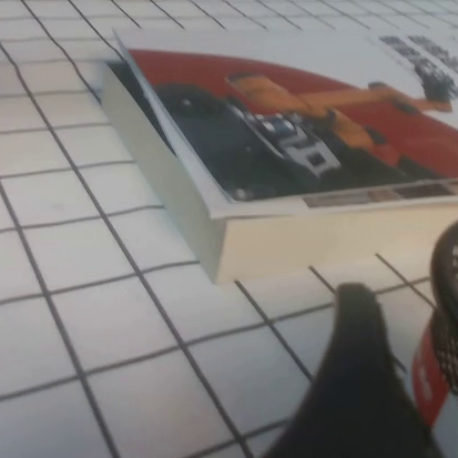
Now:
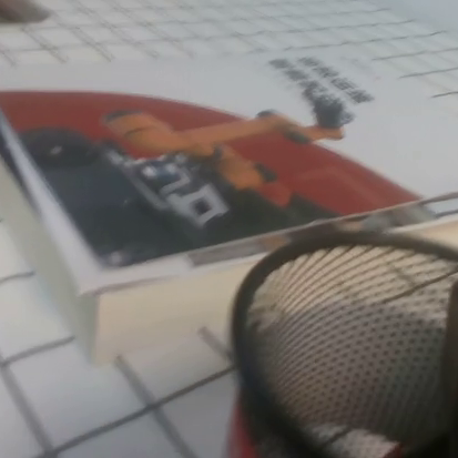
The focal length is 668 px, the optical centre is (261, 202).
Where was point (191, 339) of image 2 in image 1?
[299, 276]
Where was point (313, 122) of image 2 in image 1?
[421, 95]
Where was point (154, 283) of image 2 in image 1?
[274, 218]
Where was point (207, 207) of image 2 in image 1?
[321, 160]
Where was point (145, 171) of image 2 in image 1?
[266, 125]
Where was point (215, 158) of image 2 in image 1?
[329, 119]
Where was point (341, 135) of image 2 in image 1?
[449, 109]
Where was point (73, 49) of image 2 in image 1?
[193, 20]
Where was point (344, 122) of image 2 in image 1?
[452, 97]
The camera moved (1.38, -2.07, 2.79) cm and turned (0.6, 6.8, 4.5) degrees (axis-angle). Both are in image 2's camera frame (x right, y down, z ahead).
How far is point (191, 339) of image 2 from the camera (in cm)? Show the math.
Same point in image 1: (299, 276)
Lens distortion: small
Corrected for the turn = (299, 276) rotated by (-0.6, -6.8, -4.5) degrees = (226, 283)
Shift in y = 283 - 339 = -56 px
Pixels from centre = 283 - 202 = 81 px
Depth = (focal length * move down - pixels from centre * move ahead) / shift = (668 * (-2.07) - 81 * 2.79) / (-56) = (-1382.76 - 225.99) / (-56) = -1608.75 / (-56) = 28.7 cm
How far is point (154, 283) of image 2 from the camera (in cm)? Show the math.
Same point in image 1: (274, 218)
Lens distortion: small
Corrected for the turn = (274, 218) rotated by (-0.6, -6.8, -4.5) degrees = (196, 227)
Shift in y = 227 - 283 = -56 px
Pixels from centre = 227 - 202 = 25 px
Depth = (focal length * move down - pixels from centre * move ahead) / shift = (668 * (-2.07) - 25 * 2.79) / (-56) = (-1382.76 - 69.75) / (-56) = -1452.51 / (-56) = 25.9 cm
